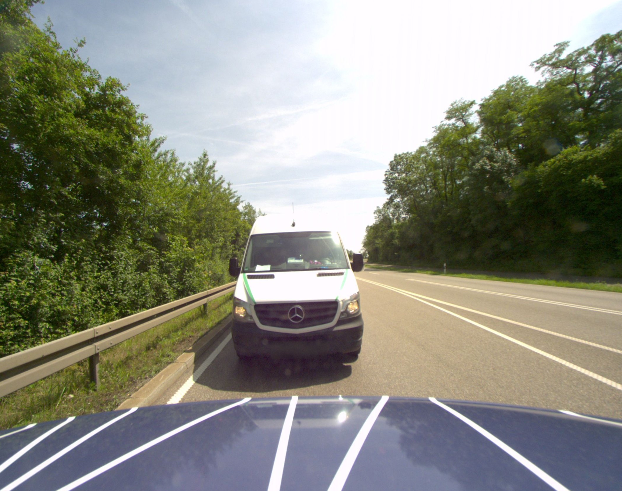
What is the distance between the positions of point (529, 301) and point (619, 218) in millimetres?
15719

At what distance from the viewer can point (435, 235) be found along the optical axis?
135 feet

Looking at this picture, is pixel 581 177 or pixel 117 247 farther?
pixel 581 177

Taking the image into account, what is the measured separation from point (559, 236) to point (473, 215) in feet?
24.9

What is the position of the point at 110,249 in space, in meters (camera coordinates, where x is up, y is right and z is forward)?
(-0.11, -5.43, 6.91)

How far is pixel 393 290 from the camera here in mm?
13718

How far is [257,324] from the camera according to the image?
10.9 ft

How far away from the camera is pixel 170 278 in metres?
9.30

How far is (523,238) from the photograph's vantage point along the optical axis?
1074 inches

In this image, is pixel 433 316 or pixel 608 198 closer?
pixel 433 316

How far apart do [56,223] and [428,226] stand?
45507mm

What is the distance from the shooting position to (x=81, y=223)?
20.9 ft

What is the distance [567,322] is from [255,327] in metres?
7.74

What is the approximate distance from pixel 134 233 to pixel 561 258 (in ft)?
98.0

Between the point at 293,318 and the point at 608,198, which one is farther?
the point at 608,198

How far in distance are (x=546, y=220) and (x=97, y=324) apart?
33484 millimetres

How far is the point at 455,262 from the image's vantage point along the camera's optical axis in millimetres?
35551

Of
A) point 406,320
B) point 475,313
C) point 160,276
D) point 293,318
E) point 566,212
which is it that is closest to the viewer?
point 293,318

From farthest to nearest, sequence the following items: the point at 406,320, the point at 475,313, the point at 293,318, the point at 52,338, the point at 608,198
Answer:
the point at 608,198 > the point at 475,313 > the point at 406,320 > the point at 52,338 > the point at 293,318

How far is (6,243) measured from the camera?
14.7 ft

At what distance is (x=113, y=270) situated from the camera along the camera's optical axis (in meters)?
6.78

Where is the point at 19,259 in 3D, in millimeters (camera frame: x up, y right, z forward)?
(-258, -5272, 4502)

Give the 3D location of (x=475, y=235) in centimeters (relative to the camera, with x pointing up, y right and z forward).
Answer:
(97, 1874, 3222)
